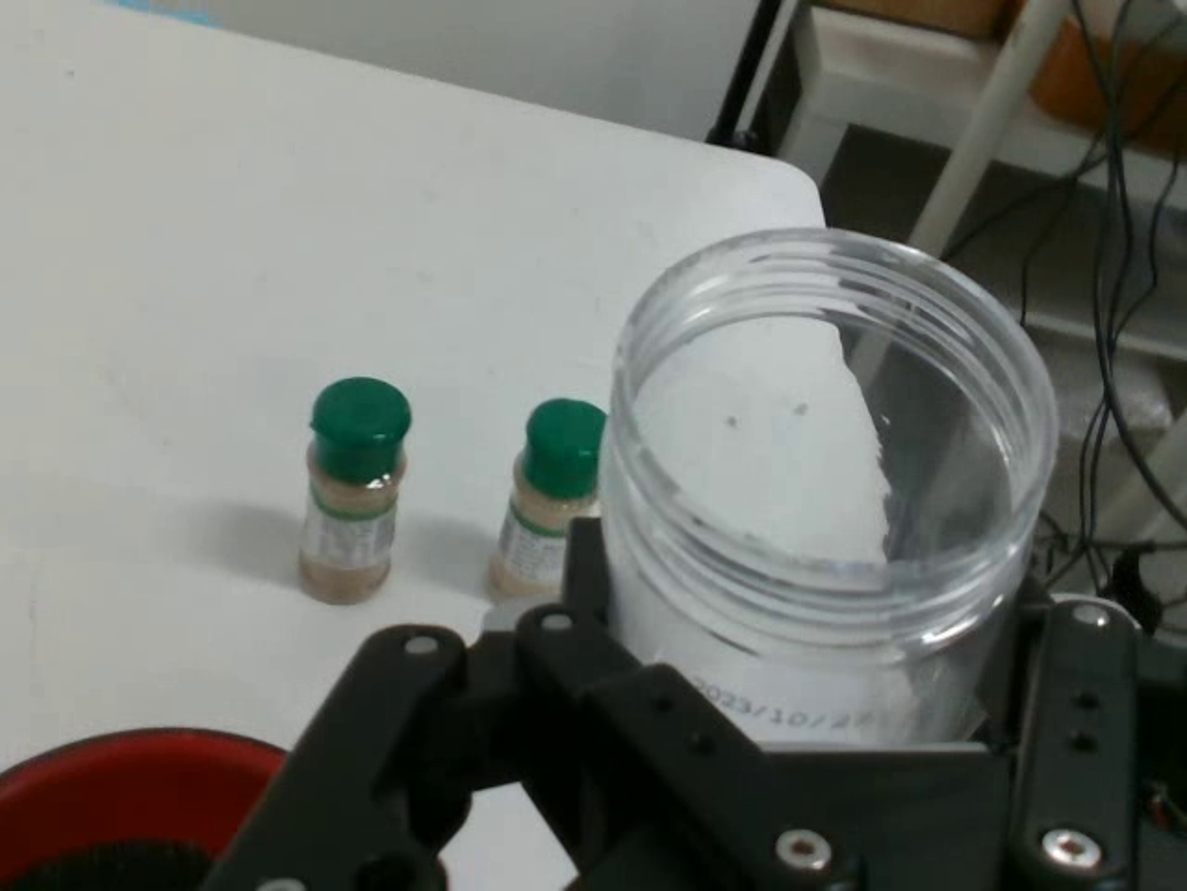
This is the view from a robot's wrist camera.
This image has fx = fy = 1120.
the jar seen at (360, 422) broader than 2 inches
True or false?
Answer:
False
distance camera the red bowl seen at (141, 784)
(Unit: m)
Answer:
Maybe 0.357 meters.
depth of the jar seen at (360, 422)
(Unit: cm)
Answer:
Roughly 41.0 centimeters.
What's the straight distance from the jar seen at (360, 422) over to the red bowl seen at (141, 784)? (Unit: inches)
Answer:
Around 5.5 inches.
